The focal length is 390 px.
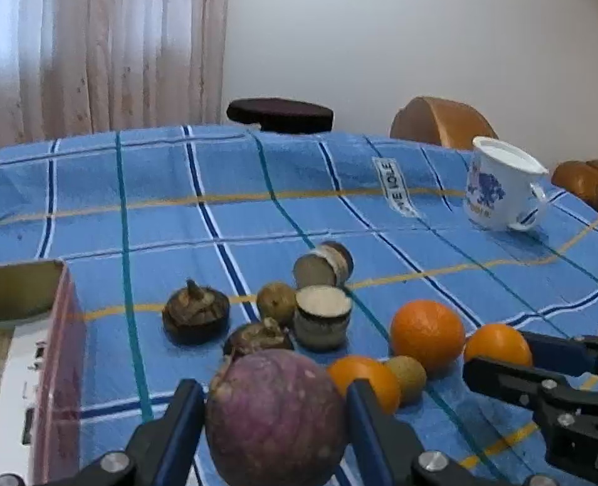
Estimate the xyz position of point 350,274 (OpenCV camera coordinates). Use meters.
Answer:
(0.038, 0.023, 0.279)

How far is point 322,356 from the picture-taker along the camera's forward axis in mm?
220

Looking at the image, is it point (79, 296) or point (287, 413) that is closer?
point (287, 413)

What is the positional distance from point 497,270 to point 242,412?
12.66 inches

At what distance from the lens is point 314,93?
2.442m

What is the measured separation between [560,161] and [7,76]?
3216mm

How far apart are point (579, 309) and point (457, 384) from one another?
8.24 inches

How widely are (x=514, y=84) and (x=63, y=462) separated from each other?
2.895 m

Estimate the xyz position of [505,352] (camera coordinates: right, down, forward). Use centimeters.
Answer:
(10.4, 5.1, 16.6)

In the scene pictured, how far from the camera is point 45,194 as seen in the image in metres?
0.331

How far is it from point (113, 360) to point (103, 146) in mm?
273

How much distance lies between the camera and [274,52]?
2333mm

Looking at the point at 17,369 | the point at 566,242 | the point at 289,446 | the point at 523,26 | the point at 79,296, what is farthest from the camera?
the point at 523,26

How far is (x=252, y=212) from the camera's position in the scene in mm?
374

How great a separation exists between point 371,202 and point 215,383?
359 millimetres

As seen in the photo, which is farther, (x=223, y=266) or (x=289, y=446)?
(x=223, y=266)

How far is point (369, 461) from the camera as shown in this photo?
0.266ft

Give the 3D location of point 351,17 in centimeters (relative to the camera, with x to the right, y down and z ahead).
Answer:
(35.7, -147.9, 218.3)

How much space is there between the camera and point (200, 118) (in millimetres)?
2202

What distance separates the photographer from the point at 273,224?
0.358 m

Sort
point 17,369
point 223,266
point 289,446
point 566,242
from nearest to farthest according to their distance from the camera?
1. point 289,446
2. point 17,369
3. point 223,266
4. point 566,242

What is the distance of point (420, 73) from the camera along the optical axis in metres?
2.287

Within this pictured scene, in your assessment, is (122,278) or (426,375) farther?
(122,278)
